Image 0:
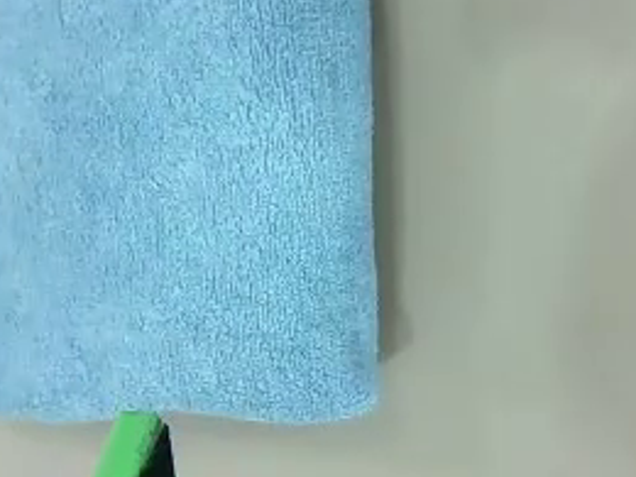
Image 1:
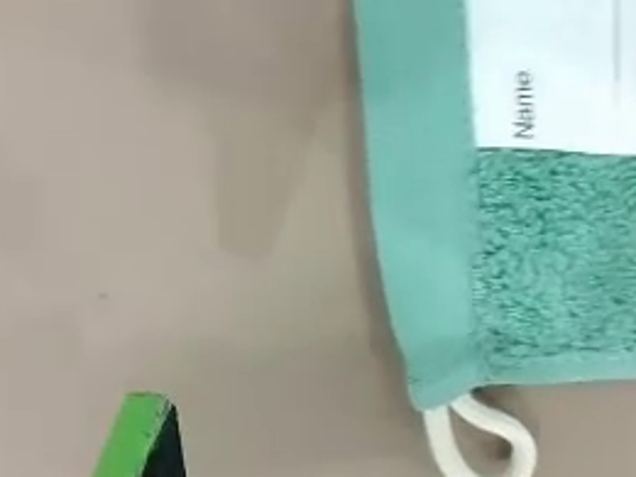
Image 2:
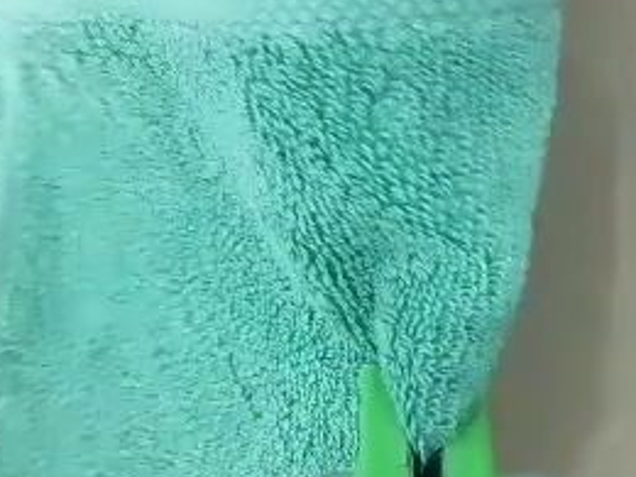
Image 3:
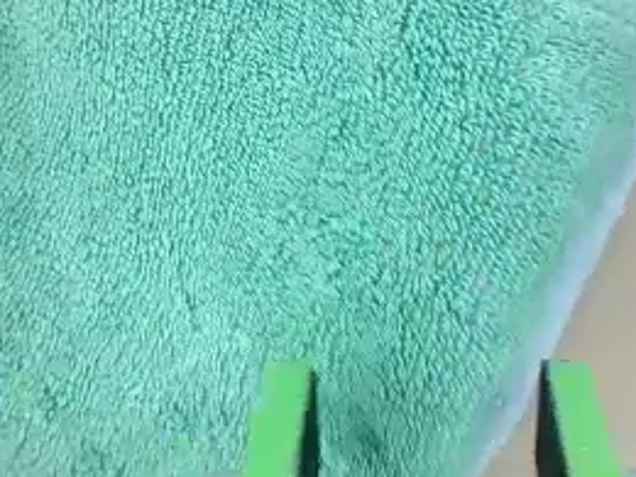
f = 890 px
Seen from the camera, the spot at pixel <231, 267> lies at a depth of one hundred seventy-nine millimetres.
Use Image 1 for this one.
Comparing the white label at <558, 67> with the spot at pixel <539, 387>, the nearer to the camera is the white label at <558, 67>.
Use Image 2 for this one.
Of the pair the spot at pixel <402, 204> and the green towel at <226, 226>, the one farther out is the green towel at <226, 226>.
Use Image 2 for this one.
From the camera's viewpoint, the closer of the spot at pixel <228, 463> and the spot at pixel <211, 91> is the spot at pixel <211, 91>.
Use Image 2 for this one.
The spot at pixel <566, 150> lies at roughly one hundred eighty-six millimetres from the camera.
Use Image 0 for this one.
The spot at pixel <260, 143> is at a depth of three hundred three millimetres.
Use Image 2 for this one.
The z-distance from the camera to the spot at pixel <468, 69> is one hundred thirty-five millimetres.
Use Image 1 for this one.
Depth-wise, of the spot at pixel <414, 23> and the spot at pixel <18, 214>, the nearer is the spot at pixel <414, 23>.
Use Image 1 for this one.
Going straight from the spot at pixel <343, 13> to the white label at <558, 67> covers thirty-eight millimetres.
